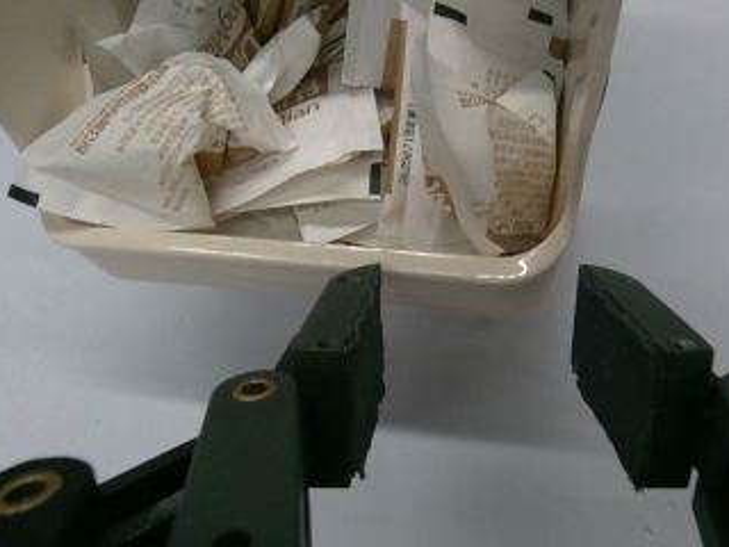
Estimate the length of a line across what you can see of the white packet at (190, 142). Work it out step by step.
Real size ≈ 5.6 cm
Endpoints: (53, 211), (267, 104)
Size in pixels = sqrt((267 - 53)^2 + (211 - 104)^2) = 239 px
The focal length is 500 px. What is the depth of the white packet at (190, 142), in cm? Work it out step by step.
Depth = focal length * real size / size in pixels = 500 * 5.6 / 239 = 11.7 cm
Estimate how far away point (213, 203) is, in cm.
13.0
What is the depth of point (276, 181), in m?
0.13
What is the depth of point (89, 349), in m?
0.18
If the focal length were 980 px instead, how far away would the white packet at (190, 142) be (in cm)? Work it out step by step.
Depth = focal length * real size / size in pixels = 980 * 5.6 / 239 = 23.0 cm
